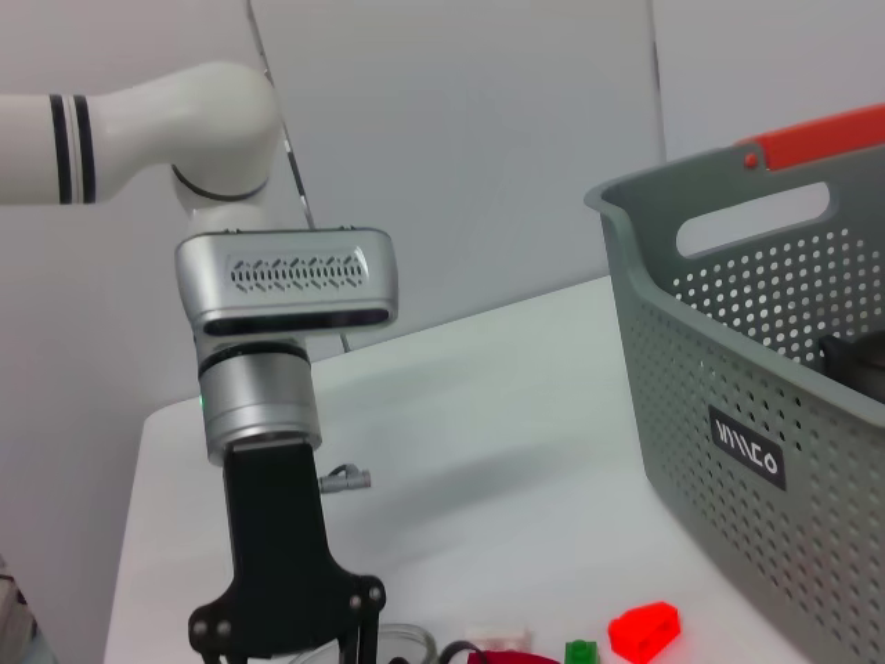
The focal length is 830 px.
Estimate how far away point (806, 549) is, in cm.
36.4
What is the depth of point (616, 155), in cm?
90.4
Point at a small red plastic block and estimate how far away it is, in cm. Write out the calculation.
Location: (643, 630)
Edges: (612, 643), (679, 626)
Size in the image = √((679 − 612)² + (643 − 626)²) = 69 px
Physical size ≈ 3.6 cm
Depth = focal length × physical size ÷ size in the image = 830 × 3.6 ÷ 69 = 43.3 cm
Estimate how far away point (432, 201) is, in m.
0.880
